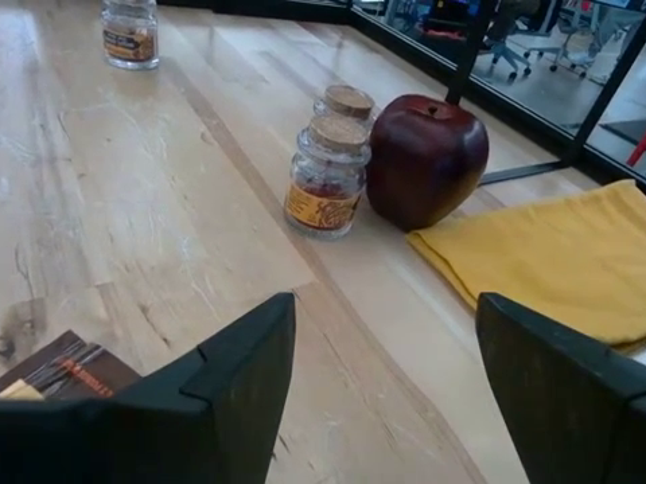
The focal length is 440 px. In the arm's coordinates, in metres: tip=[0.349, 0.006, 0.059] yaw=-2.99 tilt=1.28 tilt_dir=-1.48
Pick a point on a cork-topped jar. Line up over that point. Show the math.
Cork-topped jar: pixel (343, 101)
Where the gripper would land: (340, 454)
Error right in the image ≈ -0.012 m
Error up in the image ≈ 0.173 m
Image right, in the arm's axes = (cos(yaw), sin(yaw)) = (cos(-2.99), sin(-2.99)) = (-0.989, -0.151)
Image up, in the arm's axes = (-sin(yaw), cos(yaw)) = (0.151, -0.989)
Move = error right * image right + error up * image up = -0.012 * (-0.989, -0.151) + 0.173 * (0.151, -0.989) = (0.038, -0.169) m
Target = tip + move = (0.349, 0.006) + (0.038, -0.169) = (0.387, -0.163) m
Length of the move = sqrt(0.038^2 + (-0.169)^2) = 0.173 m
Already lined up (within 0.02 m)? 0.173 >= 0.02, so no
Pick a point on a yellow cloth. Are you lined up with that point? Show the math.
Yellow cloth: pixel (586, 254)
Where the gripper would land: (340, 454)
Error right in the image ≈ 0.162 m
Error up in the image ≈ 0.145 m
Image right, in the arm's axes = (cos(yaw), sin(yaw)) = (cos(-2.99), sin(-2.99)) = (-0.989, -0.151)
Image up, in the arm's axes = (-sin(yaw), cos(yaw)) = (0.151, -0.989)
Move = error right * image right + error up * image up = 0.162 * (-0.989, -0.151) + 0.145 * (0.151, -0.989) = (-0.138, -0.168) m
Target = tip + move = (0.349, 0.006) + (-0.138, -0.168) = (0.211, -0.162) m
Length of the move = sqrt((-0.138)^2 + (-0.168)^2) = 0.217 m
Lined up (within 0.02 m)? 0.217 >= 0.02, so no
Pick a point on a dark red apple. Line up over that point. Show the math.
Dark red apple: pixel (429, 139)
Where the gripper would land: (340, 454)
Error right in the image ≈ 0.033 m
Error up in the image ≈ 0.135 m
Image right, in the arm's axes = (cos(yaw), sin(yaw)) = (cos(-2.99), sin(-2.99)) = (-0.989, -0.151)
Image up, in the arm's axes = (-sin(yaw), cos(yaw)) = (0.151, -0.989)
Move = error right * image right + error up * image up = 0.033 * (-0.989, -0.151) + 0.135 * (0.151, -0.989) = (-0.012, -0.138) m
Target = tip + move = (0.349, 0.006) + (-0.012, -0.138) = (0.337, -0.132) m
Length of the move = sqrt((-0.012)^2 + (-0.138)^2) = 0.139 m
Already lined up (within 0.02 m)? 0.139 >= 0.02, so no
